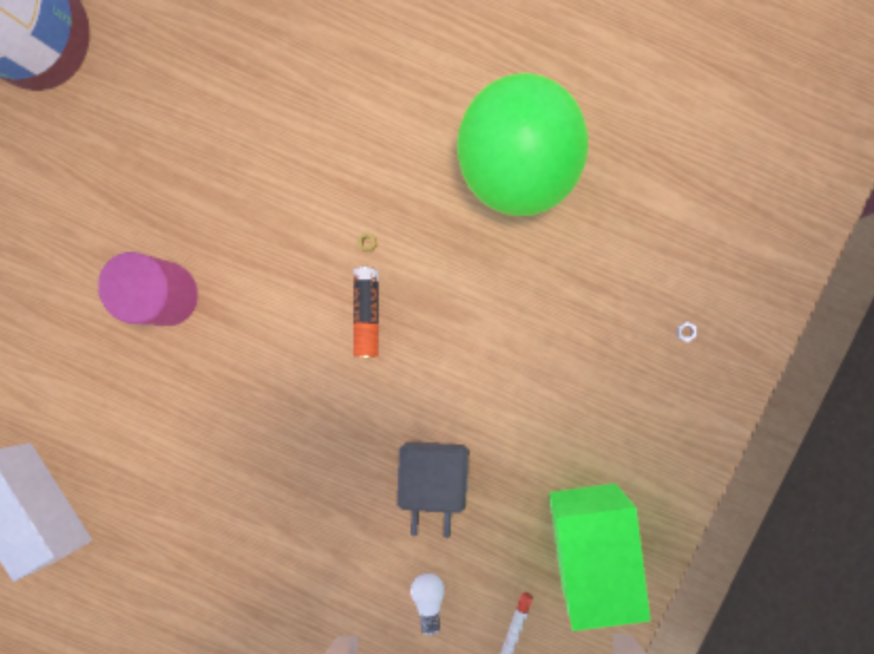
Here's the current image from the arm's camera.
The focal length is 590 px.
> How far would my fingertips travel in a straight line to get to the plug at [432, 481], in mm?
Estimated at 196 millimeters.
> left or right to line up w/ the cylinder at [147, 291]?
Confirmed: left.
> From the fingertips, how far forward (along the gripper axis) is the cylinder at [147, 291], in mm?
I'd say 185 millimeters.
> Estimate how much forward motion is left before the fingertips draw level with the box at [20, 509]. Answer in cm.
18.9 centimeters or so.
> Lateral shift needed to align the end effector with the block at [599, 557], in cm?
Roughly 5.8 centimeters to the right for the block at [599, 557].
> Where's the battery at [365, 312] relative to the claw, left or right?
From what I can see, left.
